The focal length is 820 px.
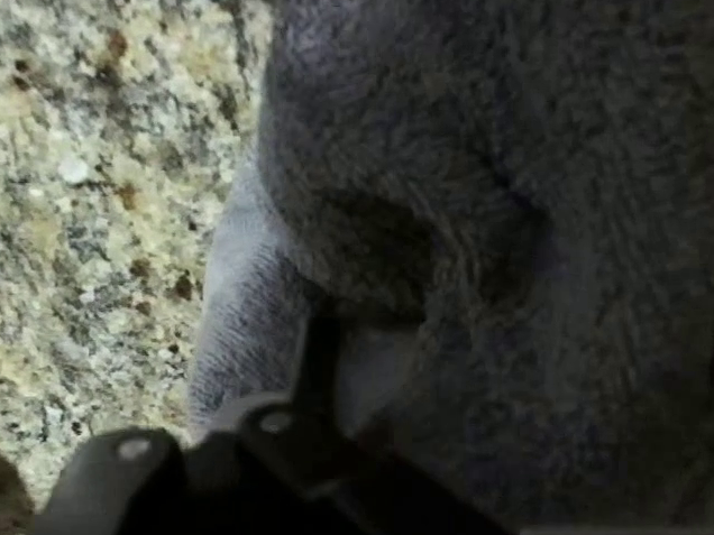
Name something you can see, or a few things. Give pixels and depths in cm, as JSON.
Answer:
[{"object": "grey fuzzy cloth", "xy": [563, 127], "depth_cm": 14.3}]

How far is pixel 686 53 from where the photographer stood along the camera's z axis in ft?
0.419

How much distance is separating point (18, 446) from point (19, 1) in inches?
7.27

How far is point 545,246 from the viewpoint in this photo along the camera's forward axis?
0.153 meters

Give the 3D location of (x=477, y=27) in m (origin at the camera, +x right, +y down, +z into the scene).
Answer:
(0.022, -0.044, 0.151)

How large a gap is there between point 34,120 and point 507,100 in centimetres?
16.6

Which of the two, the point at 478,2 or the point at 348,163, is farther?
the point at 348,163

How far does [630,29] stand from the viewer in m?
0.131

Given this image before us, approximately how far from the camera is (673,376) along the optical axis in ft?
0.448

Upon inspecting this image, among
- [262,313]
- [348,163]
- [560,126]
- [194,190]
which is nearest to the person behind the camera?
[560,126]

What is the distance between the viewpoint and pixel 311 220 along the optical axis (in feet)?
0.633

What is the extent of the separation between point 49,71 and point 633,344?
0.190 m

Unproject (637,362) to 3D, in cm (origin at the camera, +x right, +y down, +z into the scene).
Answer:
(4.7, 1.6, 13.7)

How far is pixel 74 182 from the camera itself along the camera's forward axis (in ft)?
0.880

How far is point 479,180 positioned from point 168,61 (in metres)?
0.124

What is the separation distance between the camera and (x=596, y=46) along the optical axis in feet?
0.442

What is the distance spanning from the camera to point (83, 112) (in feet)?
0.834

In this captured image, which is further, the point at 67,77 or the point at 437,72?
the point at 67,77
